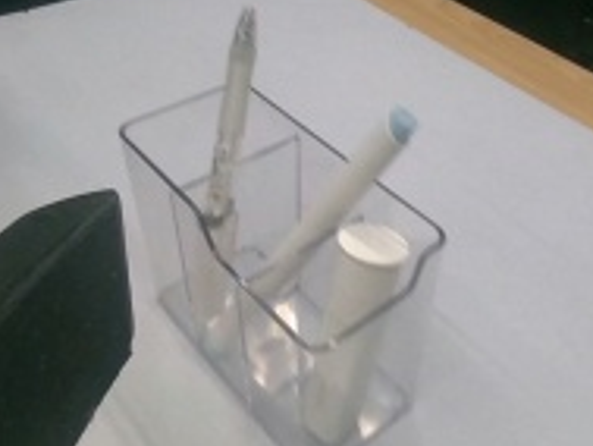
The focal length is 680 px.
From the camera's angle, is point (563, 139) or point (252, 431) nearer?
point (252, 431)

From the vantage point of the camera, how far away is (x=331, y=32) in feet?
1.794

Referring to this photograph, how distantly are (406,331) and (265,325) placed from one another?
0.174ft

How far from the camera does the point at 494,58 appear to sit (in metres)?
0.557

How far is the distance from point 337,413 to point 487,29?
0.444 metres

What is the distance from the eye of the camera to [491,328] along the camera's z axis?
1.087 ft

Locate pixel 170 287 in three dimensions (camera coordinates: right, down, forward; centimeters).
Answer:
(-5.4, 2.7, 30.5)

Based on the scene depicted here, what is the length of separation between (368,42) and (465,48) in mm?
93

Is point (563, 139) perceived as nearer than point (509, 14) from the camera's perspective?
Yes

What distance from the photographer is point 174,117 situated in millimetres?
288

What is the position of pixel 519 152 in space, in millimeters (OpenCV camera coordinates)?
(146, -46, 433)

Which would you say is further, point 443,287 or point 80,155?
point 80,155

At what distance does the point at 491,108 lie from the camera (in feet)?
1.544

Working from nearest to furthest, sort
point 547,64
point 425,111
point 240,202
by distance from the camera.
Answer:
point 240,202 < point 425,111 < point 547,64

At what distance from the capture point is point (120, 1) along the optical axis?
1.901 ft

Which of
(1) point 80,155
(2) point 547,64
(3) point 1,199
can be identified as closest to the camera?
(3) point 1,199

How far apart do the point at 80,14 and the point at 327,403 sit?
1.427ft

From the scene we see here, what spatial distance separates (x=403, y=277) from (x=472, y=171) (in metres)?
0.189

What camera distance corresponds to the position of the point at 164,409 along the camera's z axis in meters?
0.301

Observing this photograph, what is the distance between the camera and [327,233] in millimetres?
270

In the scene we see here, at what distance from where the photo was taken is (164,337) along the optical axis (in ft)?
1.081

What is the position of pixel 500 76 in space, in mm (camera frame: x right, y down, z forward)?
(165, -118, 534)

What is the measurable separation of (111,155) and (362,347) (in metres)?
0.252
